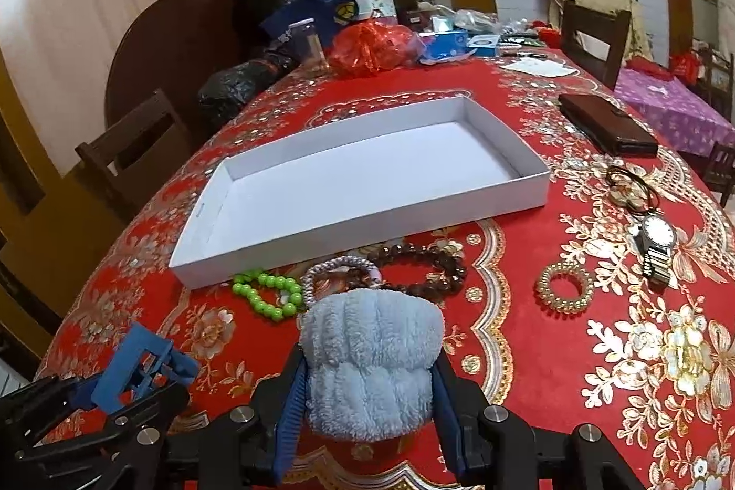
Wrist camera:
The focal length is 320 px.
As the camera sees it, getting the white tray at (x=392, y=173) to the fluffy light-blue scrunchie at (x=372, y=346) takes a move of 0.028 m to the left, 0.123 m down and 0.222 m back.
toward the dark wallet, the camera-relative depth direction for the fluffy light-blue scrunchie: farther
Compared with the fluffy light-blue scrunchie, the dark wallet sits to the right in the photo.
